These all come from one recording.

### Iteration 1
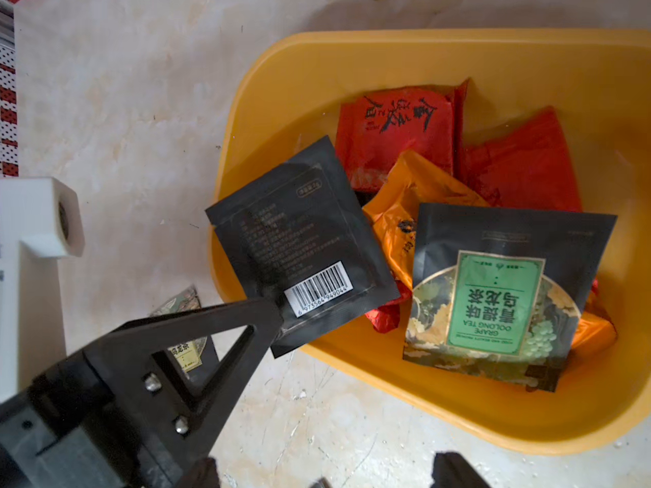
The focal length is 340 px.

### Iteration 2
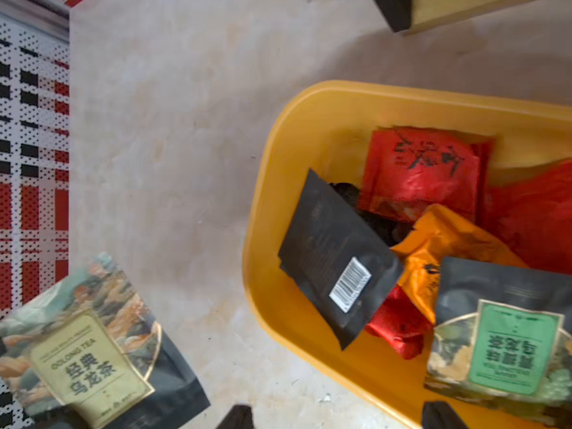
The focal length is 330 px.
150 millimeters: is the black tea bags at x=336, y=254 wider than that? no
